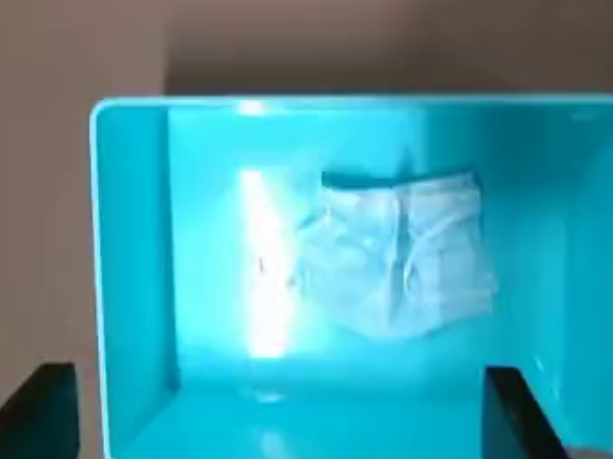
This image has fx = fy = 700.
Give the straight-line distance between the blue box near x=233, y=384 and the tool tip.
approx. 40.6 cm
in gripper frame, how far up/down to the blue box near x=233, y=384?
down by 17.6 cm
